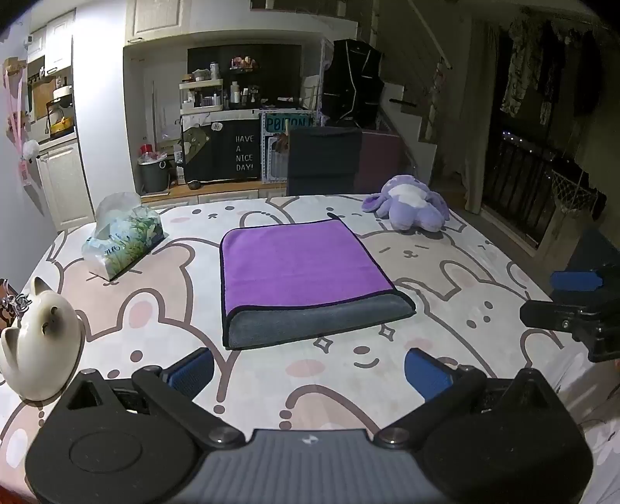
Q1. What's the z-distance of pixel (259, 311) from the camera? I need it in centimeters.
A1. The camera is 41.4 centimeters from pixel (259, 311).

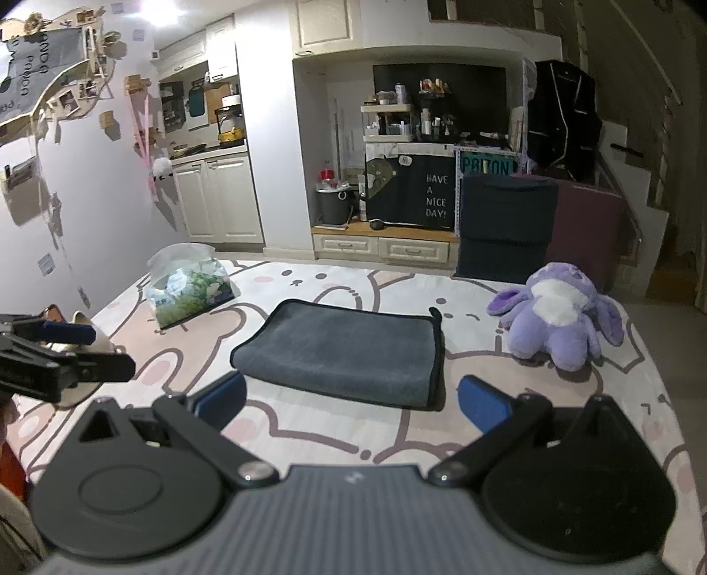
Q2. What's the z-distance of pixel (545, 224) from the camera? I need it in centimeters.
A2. The camera is 108.6 centimeters from pixel (545, 224).

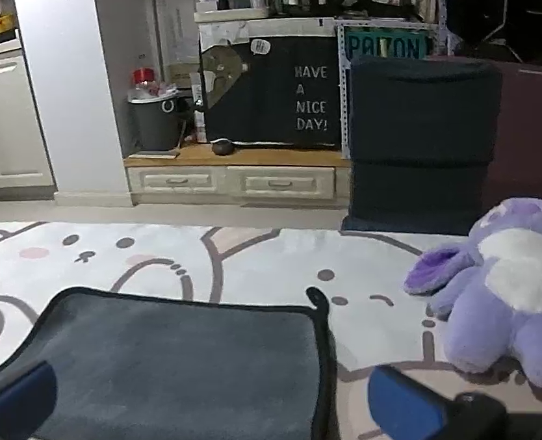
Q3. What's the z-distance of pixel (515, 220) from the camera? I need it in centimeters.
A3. The camera is 44.3 centimeters from pixel (515, 220).

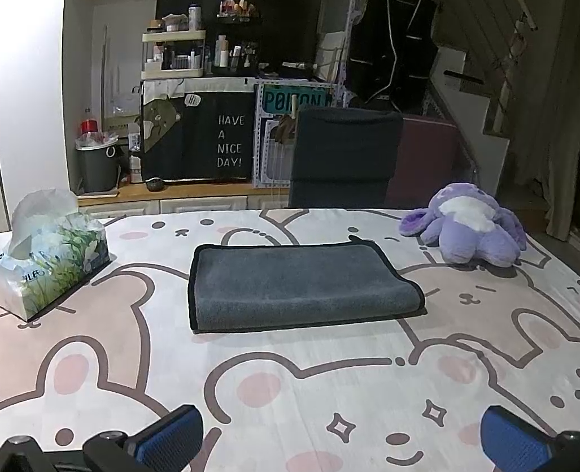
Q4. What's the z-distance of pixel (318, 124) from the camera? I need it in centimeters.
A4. The camera is 135.5 centimeters from pixel (318, 124).

